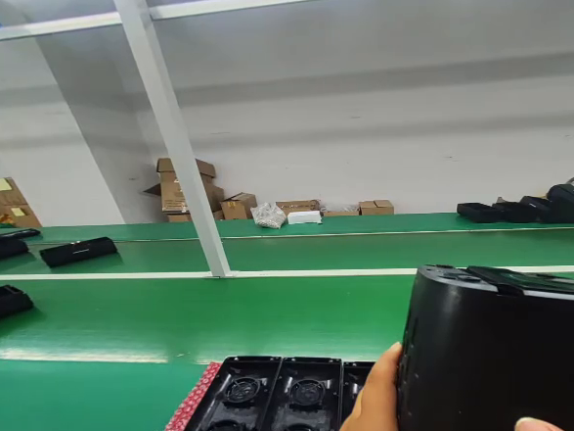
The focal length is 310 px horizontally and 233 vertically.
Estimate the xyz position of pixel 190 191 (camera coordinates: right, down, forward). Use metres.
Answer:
(-0.233, -0.073, 0.834)

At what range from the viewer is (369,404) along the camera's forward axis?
0.15 m

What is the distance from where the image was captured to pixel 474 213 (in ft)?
4.30

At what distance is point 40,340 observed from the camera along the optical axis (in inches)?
28.14

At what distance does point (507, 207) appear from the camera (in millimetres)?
1274

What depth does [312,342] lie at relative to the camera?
0.55m

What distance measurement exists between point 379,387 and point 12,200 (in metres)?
5.75

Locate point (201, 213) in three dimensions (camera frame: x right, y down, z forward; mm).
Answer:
(-220, -2, 861)

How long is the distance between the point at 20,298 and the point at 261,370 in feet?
2.64

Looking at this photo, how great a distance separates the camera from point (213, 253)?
90.2 cm

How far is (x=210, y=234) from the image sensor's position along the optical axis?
0.88 meters

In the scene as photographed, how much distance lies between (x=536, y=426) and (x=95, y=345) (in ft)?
2.62

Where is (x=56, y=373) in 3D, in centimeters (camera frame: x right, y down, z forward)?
(-42.3, 38.7, 55.9)

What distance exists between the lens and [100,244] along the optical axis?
1.38m

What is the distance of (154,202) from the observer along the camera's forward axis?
12.656 feet
